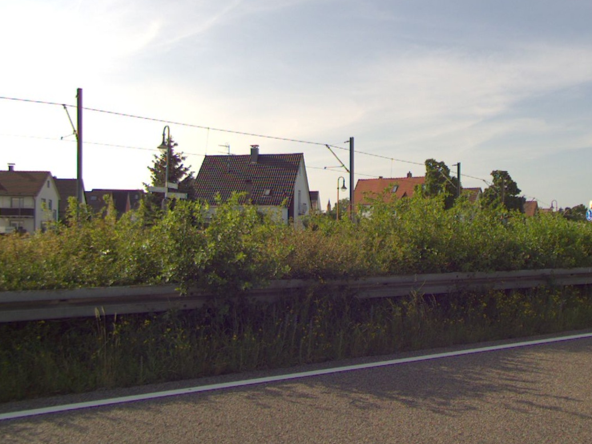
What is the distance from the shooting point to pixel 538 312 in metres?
8.00

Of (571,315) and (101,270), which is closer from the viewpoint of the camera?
(101,270)

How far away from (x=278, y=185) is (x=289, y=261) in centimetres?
4288

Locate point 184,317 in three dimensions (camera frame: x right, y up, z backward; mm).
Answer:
(-1207, -991, -6107)

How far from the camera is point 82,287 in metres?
5.54

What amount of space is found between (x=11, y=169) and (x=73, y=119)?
2251 inches

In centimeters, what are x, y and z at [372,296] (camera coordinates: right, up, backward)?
(101, -94, -740)

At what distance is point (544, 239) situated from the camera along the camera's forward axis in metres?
9.77

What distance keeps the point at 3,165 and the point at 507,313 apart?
77061mm

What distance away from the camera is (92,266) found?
19.1 ft

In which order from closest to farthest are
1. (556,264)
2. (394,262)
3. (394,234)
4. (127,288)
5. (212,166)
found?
(127,288) → (394,262) → (394,234) → (556,264) → (212,166)

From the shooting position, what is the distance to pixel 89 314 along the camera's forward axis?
6.04 meters

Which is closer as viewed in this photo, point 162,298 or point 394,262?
point 162,298

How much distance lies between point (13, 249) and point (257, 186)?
43.6 m

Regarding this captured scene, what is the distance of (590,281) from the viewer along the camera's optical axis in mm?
10221

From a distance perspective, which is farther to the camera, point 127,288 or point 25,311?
point 127,288

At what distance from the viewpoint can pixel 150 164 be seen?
134 feet

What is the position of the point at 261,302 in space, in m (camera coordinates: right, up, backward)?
(-0.38, -0.86, -6.28)

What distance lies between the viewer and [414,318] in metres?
7.27

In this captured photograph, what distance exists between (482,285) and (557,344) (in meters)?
1.60

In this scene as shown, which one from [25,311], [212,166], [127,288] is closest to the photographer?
[25,311]

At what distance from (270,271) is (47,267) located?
2.30 m

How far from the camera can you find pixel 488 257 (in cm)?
848
